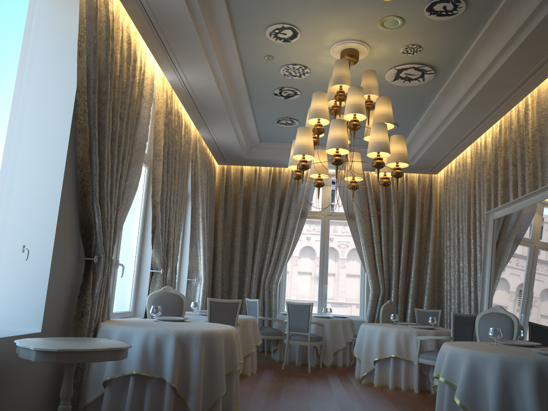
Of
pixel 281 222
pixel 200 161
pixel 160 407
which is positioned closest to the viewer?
pixel 160 407

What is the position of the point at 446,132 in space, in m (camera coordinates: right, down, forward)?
(2.91, -1.23, 8.03)

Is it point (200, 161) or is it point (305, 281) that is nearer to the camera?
point (200, 161)

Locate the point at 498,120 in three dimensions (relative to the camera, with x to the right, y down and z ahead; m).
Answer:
(3.49, -1.32, 7.38)

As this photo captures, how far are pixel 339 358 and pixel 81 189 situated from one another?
578 cm

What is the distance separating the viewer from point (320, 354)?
820 centimetres

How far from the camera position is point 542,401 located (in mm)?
3626

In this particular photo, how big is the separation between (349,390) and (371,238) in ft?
15.0

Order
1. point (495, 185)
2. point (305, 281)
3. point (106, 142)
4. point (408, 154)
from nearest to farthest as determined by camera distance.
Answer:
point (106, 142) → point (495, 185) → point (408, 154) → point (305, 281)

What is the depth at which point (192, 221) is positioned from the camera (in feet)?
30.1

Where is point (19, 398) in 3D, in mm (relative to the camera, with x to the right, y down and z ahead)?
(-2032, 1545, 3790)

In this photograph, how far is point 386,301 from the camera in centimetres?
1009

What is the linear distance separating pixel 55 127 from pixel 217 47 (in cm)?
240

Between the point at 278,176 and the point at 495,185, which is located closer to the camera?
the point at 495,185

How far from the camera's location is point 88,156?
447 centimetres

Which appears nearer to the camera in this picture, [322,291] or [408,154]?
[408,154]

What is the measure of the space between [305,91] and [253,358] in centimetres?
421

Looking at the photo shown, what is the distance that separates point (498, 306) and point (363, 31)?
360 centimetres

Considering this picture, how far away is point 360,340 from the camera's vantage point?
7337 millimetres

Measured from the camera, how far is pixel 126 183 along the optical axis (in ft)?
18.0

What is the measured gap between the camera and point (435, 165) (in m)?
9.91

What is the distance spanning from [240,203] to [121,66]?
581 centimetres

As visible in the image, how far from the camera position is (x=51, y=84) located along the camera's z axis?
177 inches
